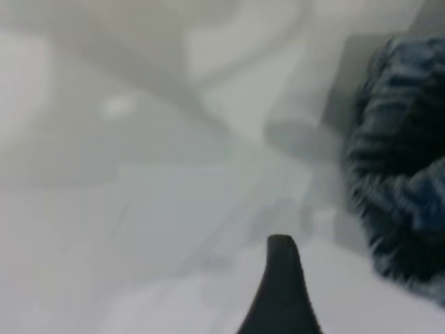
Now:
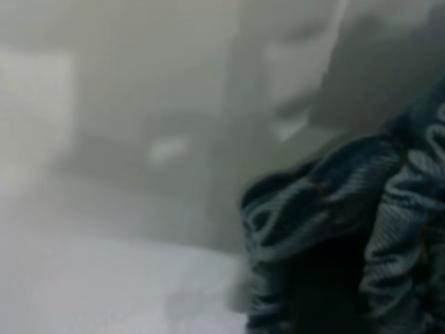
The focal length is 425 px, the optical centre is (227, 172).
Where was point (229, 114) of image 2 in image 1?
[336, 91]
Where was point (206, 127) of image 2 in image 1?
[321, 97]
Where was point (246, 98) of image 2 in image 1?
[348, 83]
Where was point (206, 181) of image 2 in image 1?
[313, 133]
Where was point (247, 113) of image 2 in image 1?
[346, 92]
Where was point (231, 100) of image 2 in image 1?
[339, 82]
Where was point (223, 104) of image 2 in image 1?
[334, 83]
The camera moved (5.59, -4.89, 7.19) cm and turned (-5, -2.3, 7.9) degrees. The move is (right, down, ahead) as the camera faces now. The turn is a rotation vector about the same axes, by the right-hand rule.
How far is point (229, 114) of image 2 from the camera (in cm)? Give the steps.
Same point in image 1: (336, 91)
Lens distortion: small
Corrected for the turn = (336, 91) rotated by (5, 2.3, -7.9) degrees = (342, 35)
Shift in x = 342 - 229 = 113 px
Pixels from centre = 342 - 227 = 115 px
Depth = (focal length · move right - pixels from centre · move ahead) / shift = (425 · 5.59 - 115 · 7.19) / 113 = (2375.75 - 826.85) / 113 = 1548.9 / 113 = 13.7 cm
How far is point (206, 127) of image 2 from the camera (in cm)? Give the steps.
Same point in image 1: (321, 97)
Lens distortion: small
Corrected for the turn = (321, 97) rotated by (5, 2.3, -7.9) degrees = (327, 43)
Shift in x = 327 - 206 = 121 px
Pixels from centre = 327 - 227 = 100 px
Depth = (focal length · move right - pixels from centre · move ahead) / shift = (425 · 5.59 - 100 · 7.19) / 121 = (2375.75 - 719) / 121 = 1656.75 / 121 = 13.7 cm
